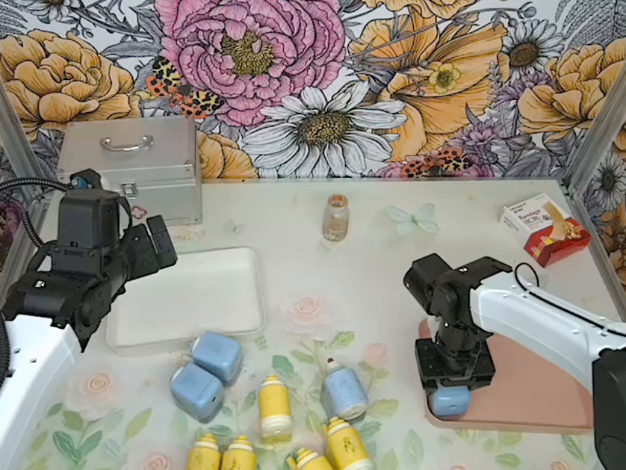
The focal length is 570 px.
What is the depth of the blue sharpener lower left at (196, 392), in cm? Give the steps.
Physical span ≈ 9.7 cm
Edge pixels: (174, 369), (219, 414)
Apparent span = sqrt((219 - 174)^2 + (414 - 369)^2) = 64 px
Distance = focal length * physical span / apparent span = 570 * 9.7 / 64 = 86.4 cm
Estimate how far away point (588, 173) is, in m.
1.236
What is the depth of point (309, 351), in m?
0.980
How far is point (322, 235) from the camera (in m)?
1.146
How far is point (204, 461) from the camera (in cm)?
78.2
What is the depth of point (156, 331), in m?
0.993
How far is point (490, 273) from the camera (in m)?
0.670
